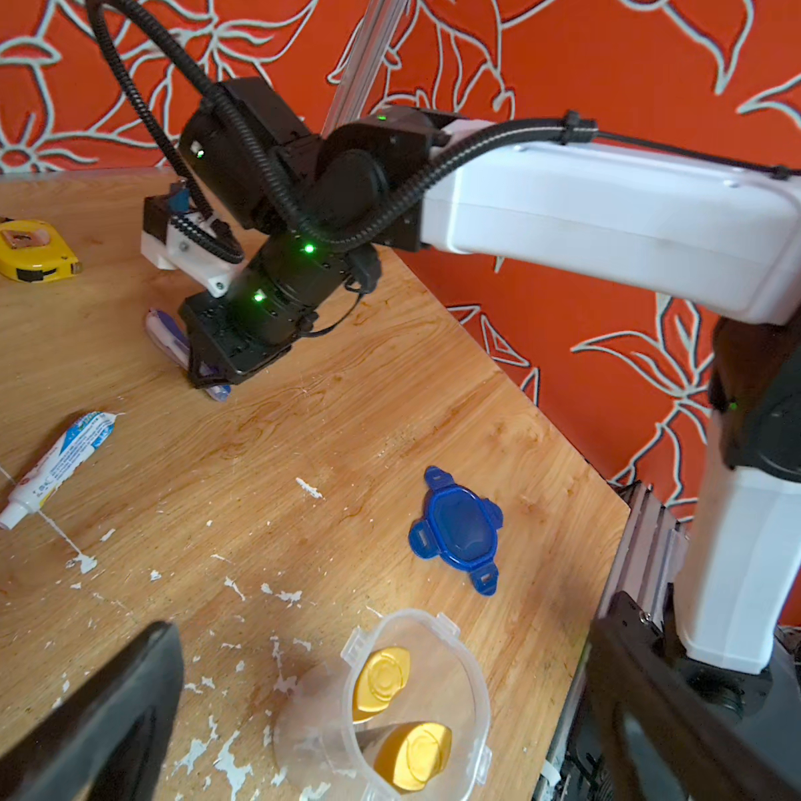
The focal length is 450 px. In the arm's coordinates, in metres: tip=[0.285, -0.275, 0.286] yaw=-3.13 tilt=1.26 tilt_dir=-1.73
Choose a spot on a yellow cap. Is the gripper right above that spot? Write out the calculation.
Yellow cap: at (414, 752)
Spot straight below the gripper: (184, 764)
Gap right in the picture ~ 0.092 m
Gap up in the picture ~ -0.001 m
Picture right, in the arm's axes = (cos(yaw), sin(yaw)) = (cos(-3.13), sin(-3.13)) = (-1.000, -0.012)
Picture up, in the arm's axes = (-sin(yaw), cos(yaw)) = (0.012, -1.000)
Move = gap right * picture right + gap up * picture up = 0.092 * (-1.000, -0.012) + (-0.001) * (0.012, -1.000) = (-0.092, 0.000) m
Goal = tip + move = (0.285, -0.275) + (-0.092, 0.000) = (0.193, -0.275) m
Distance to move = sqrt((-0.092)**2 + 0.000**2) = 0.092 m
Lined up (within 0.02 m)? 0.092 >= 0.02, so no
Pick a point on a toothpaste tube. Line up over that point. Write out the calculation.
Toothpaste tube: at (93, 426)
Spot straight below the gripper: (184, 764)
Gap right in the picture ~ -0.122 m
Gap up in the picture ~ 0.184 m
Picture right, in the arm's axes = (cos(yaw), sin(yaw)) = (cos(-3.13), sin(-3.13)) = (-1.000, -0.012)
Picture up, in the arm's axes = (-sin(yaw), cos(yaw)) = (0.012, -1.000)
Move = gap right * picture right + gap up * picture up = -0.122 * (-1.000, -0.012) + 0.184 * (0.012, -1.000) = (0.124, -0.183) m
Goal = tip + move = (0.285, -0.275) + (0.124, -0.183) = (0.409, -0.458) m
Distance to move = sqrt(0.124**2 + (-0.183)**2) = 0.221 m
Lined up to begin with (within 0.02 m)? 0.221 >= 0.02, so no
